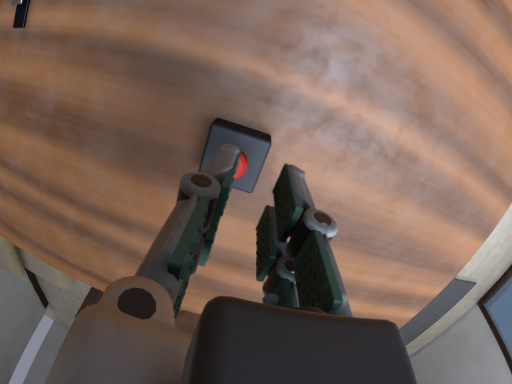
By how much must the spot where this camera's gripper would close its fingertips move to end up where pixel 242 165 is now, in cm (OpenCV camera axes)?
(-0.8, -3.2, 8.2)

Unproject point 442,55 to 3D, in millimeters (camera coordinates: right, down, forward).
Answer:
(198, -145, 184)

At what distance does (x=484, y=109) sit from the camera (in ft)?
0.673

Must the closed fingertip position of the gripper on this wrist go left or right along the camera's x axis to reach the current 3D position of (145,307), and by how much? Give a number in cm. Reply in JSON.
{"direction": "left", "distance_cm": 1.8}

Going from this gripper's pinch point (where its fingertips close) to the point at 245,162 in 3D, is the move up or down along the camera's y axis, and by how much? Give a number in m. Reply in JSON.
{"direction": "up", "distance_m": 0.035}

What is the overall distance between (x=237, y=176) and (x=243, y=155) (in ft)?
0.065

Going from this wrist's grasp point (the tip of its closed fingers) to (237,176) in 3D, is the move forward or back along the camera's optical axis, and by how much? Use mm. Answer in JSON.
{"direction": "forward", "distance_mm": 88}

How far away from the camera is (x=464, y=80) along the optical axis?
0.633ft

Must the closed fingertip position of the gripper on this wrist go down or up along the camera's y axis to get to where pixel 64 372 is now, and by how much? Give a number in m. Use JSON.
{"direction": "down", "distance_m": 0.021}

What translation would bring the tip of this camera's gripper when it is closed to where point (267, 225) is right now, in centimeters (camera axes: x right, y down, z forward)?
(1.1, 1.0, 0.3)

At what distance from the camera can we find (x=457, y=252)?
32.3 cm

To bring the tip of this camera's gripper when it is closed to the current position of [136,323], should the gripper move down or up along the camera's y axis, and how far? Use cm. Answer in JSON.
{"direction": "down", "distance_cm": 1.6}

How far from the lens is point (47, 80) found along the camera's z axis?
8.13 inches

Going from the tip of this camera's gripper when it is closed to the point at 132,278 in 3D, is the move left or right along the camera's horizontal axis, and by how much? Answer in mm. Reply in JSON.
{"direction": "left", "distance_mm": 23}

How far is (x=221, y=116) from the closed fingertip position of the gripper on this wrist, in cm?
13.2

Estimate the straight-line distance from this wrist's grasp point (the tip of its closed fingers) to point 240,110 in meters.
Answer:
0.129

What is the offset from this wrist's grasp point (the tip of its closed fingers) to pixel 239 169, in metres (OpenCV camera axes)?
(-0.010, -0.029, 0.084)

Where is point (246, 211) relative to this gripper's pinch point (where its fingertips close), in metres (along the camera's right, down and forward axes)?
(-0.007, 0.014, 0.153)
